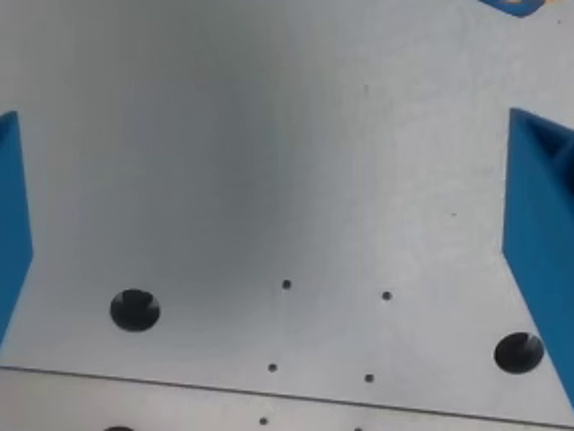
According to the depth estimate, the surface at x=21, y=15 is 15 in from the camera.
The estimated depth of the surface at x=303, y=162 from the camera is 16 in.
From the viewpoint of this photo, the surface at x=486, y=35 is 15 in away.
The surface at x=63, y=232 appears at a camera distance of 17 in.
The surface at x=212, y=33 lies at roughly 15 in from the camera.
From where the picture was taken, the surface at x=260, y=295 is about 17 in away.
